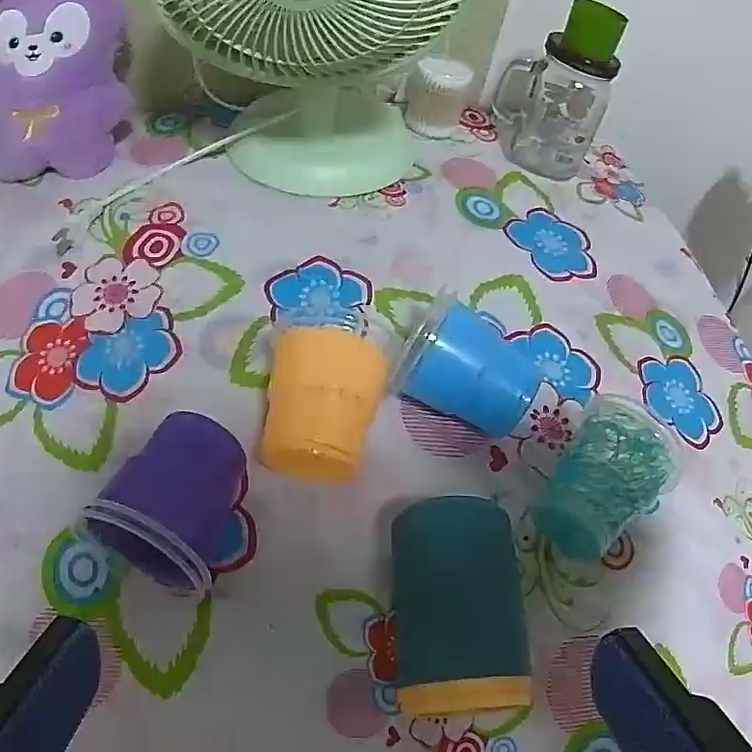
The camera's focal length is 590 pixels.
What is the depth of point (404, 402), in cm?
37.8
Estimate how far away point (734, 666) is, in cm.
31.5
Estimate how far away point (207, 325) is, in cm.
39.3
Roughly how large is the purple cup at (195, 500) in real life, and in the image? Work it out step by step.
True size ~ 8.8 cm
Opposite edges: (136, 568), (243, 447)
Size in pixels = sqrt((243 - 136)**2 + (568 - 447)**2) = 162 px
